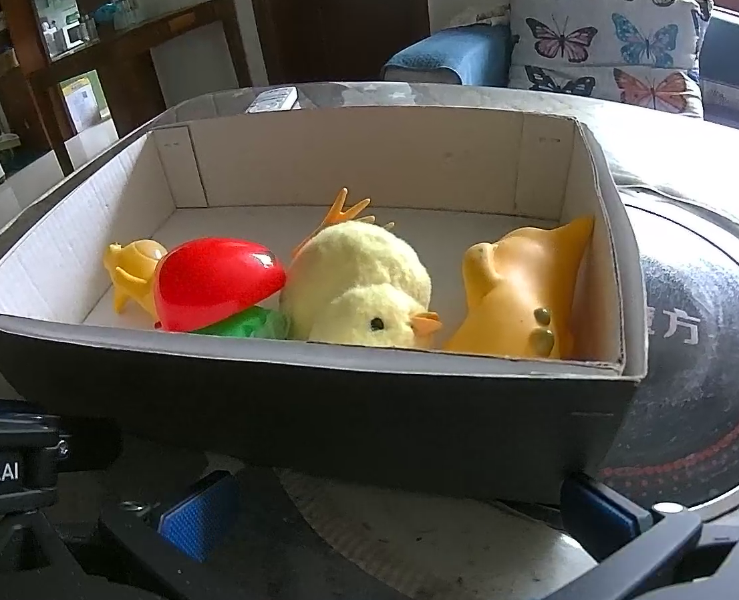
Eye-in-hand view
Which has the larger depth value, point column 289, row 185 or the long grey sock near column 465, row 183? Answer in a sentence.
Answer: No long grey sock in view, so I can't say.
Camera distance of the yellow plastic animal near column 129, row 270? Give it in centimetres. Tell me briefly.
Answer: Looks like 22.9 centimeters.
